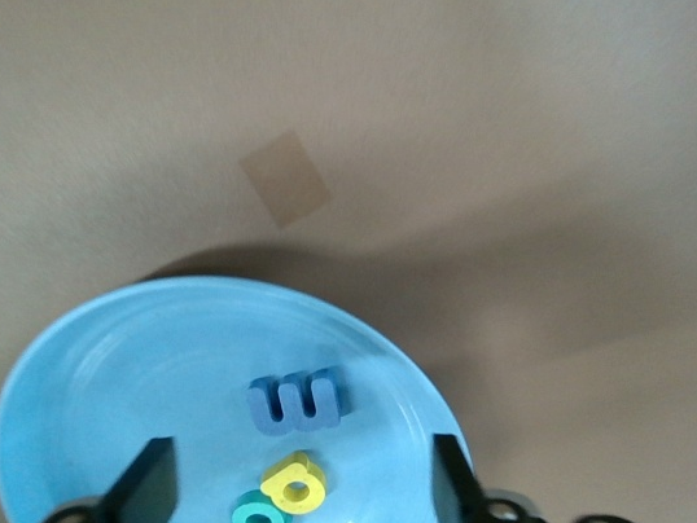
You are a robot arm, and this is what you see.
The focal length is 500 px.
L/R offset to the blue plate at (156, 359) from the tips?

Something like 64 mm to the left.

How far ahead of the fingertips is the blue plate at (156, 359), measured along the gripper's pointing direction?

About 43 mm along the axis.

